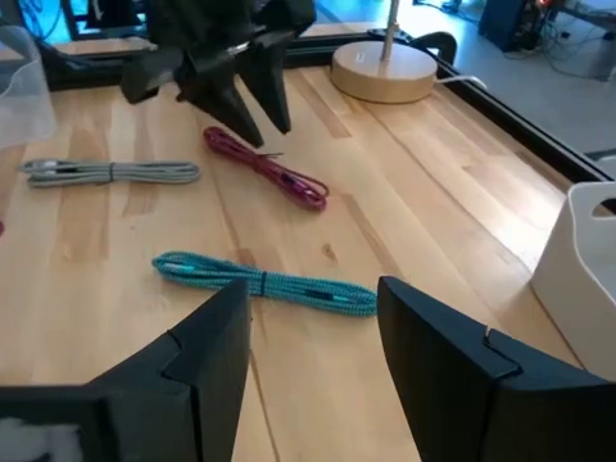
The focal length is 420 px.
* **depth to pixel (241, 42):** 34.5 cm
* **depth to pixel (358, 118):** 51.8 cm
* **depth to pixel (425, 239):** 36.8 cm
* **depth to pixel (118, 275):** 31.3 cm
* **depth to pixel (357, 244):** 35.7 cm
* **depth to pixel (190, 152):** 44.2 cm
